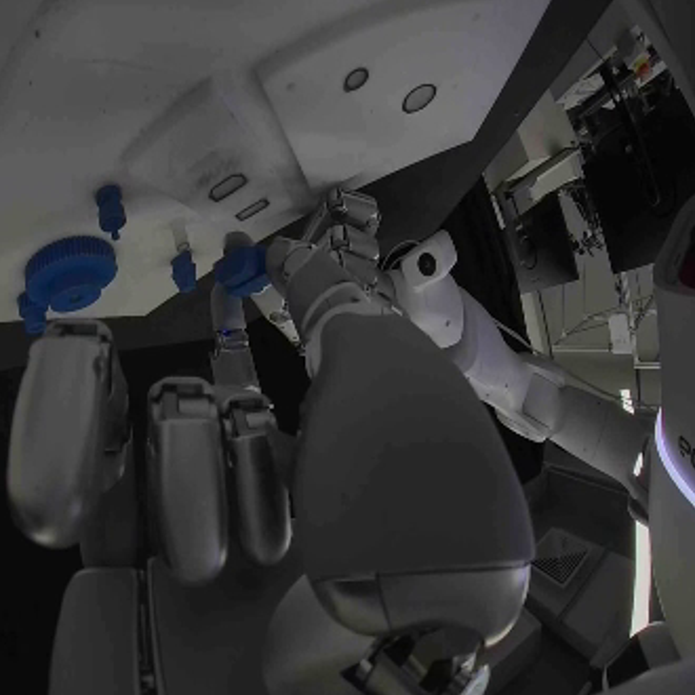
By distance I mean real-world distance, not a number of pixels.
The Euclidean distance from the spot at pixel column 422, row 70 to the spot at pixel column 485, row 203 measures 156.5 centimeters.
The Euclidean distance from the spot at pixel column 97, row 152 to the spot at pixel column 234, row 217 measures 10.8 centimeters.
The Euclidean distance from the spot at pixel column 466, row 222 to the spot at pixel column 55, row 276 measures 167.8 centimeters.
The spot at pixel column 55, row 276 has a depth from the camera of 10.3 centimeters.
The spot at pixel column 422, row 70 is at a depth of 12.0 centimeters.
